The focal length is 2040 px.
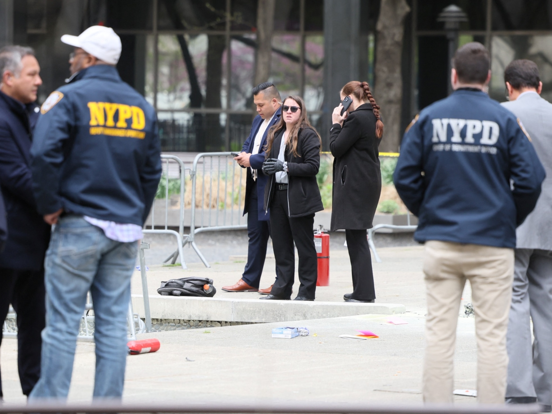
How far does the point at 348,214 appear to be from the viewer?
60.3ft

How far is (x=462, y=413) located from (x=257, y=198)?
14.0 m

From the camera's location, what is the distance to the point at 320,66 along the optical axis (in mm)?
56914

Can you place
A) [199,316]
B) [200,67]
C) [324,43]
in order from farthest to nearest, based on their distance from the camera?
[200,67]
[324,43]
[199,316]

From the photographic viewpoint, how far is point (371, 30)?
2190 inches

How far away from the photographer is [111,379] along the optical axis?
9.51 metres

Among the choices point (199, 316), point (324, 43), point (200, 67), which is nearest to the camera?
point (199, 316)

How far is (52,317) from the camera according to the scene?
30.9ft

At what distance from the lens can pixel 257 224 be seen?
2022 cm

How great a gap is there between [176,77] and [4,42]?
9.49 metres

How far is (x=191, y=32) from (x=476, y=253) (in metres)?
49.1

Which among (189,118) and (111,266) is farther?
(189,118)

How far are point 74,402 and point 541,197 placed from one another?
4782mm

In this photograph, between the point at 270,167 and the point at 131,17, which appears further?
the point at 131,17

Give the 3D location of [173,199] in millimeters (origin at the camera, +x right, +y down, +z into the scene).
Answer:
(-1519, -110, 30268)

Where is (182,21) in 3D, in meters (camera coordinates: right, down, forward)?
(-2.68, -5.30, 58.29)

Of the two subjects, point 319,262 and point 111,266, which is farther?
point 319,262

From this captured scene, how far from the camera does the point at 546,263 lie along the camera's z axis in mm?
11320

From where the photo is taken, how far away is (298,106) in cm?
1899

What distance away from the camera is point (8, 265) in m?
10.1

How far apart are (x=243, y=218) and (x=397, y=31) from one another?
1841 cm

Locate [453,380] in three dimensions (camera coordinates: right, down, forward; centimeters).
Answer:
(90, 88, 1037)

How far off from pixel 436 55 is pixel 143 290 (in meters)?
38.8
